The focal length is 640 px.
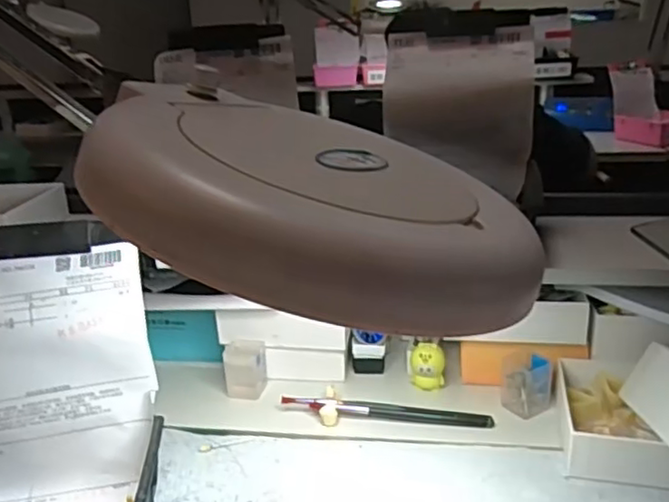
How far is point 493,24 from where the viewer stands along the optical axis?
65.9 cm

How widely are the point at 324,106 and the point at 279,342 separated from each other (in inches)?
67.15

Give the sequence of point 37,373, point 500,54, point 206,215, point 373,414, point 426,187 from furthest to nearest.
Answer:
point 500,54 → point 373,414 → point 37,373 → point 426,187 → point 206,215

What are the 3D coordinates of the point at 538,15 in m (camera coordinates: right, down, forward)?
(0.686, -0.793, 2.168)

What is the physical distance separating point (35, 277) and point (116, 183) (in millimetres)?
285

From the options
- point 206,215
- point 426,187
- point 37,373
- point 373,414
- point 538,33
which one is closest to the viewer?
point 206,215

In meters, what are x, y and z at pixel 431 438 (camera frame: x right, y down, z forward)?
(0.086, 0.166, 0.571)

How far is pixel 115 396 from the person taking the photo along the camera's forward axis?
19.68 inches

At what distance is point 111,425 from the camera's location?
19.77 inches

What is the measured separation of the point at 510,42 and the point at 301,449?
0.447 metres

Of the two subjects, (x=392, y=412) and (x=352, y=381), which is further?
(x=352, y=381)

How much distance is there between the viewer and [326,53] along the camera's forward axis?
7.573 ft

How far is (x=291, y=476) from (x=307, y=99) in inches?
74.01

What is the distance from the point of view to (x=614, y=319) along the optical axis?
1.944 feet

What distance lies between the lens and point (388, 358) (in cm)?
69.7

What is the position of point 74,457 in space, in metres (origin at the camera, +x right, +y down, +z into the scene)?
(-0.202, 0.161, 0.501)

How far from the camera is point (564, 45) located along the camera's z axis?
209.7 centimetres

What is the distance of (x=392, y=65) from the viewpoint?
681 mm

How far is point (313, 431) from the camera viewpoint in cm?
58.8

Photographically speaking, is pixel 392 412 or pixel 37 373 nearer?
pixel 37 373

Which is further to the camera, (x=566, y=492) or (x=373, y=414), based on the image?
(x=373, y=414)

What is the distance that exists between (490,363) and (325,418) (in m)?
0.171

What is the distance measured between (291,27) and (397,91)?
1732 mm
